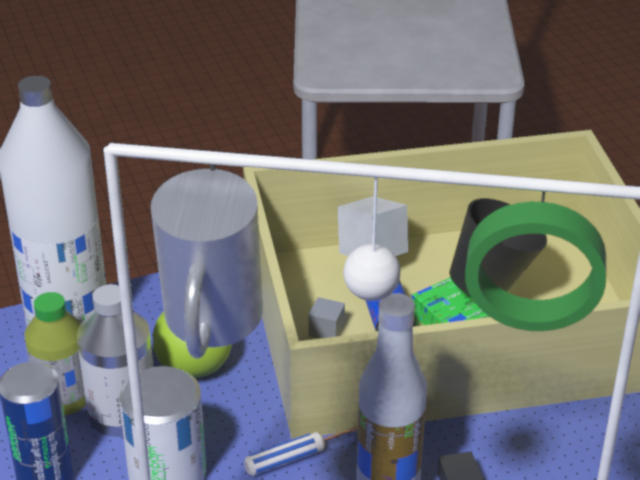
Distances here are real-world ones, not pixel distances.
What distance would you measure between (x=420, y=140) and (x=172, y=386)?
2106mm

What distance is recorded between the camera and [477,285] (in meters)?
0.935

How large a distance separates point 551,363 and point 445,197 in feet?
0.958

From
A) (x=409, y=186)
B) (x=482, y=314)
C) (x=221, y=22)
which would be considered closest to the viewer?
(x=482, y=314)

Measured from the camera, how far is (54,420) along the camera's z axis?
1.256 meters

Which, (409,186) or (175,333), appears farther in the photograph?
(409,186)

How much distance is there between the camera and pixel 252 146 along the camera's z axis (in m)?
3.289

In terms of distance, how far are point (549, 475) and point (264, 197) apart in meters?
0.446

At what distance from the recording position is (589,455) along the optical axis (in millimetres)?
1356

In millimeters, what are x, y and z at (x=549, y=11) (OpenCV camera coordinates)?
(627, -625, 3808)

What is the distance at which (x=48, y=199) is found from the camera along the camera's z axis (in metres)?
1.331

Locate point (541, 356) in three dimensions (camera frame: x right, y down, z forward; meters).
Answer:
(0.217, 0.114, 1.366)

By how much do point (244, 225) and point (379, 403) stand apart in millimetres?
366

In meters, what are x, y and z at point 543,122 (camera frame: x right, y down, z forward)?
(0.541, -0.285, 3.374)

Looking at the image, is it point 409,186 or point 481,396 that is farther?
point 409,186

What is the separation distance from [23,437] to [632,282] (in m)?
0.659

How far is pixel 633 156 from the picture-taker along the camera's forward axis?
10.702 ft

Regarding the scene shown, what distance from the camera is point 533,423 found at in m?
1.390

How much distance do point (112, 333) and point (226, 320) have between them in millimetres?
390

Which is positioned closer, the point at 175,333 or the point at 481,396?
the point at 175,333

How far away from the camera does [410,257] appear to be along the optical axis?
1.592m

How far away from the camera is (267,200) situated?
5.088 ft

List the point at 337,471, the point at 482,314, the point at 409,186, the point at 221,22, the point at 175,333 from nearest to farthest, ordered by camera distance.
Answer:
the point at 175,333
the point at 337,471
the point at 482,314
the point at 409,186
the point at 221,22
